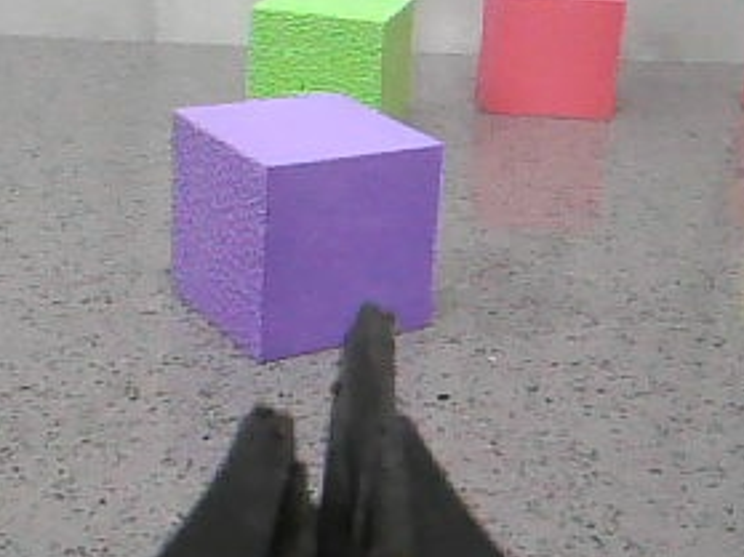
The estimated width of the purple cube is 8.1 cm.
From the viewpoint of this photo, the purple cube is 35.9 cm away.
